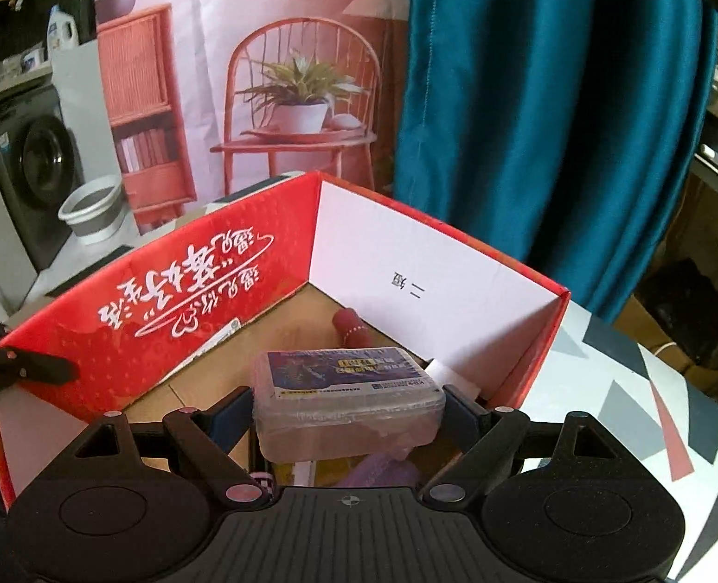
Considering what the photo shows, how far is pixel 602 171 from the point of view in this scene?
33.5 centimetres

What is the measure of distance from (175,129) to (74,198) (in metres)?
1.151

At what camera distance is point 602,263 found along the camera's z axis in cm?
39.9

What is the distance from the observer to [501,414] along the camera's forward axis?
9.2cm

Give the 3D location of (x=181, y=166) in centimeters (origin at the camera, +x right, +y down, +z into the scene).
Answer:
(-49.6, -36.1, 84.7)

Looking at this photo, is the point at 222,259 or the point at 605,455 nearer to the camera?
the point at 605,455

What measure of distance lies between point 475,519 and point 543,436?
0.138ft

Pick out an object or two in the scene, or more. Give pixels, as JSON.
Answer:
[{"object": "clear plastic case", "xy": [347, 395]}]

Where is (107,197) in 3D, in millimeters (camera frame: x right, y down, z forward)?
(-1166, -460, 1270)

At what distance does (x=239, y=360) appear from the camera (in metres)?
0.290

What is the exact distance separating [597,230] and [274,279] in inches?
15.83

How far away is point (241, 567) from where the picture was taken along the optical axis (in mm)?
36

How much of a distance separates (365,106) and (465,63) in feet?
2.051

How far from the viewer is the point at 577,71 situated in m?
0.273

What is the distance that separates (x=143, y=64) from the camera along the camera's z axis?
0.618 metres

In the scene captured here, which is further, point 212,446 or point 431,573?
point 212,446

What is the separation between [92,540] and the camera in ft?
0.103

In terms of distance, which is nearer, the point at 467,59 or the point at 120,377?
the point at 120,377
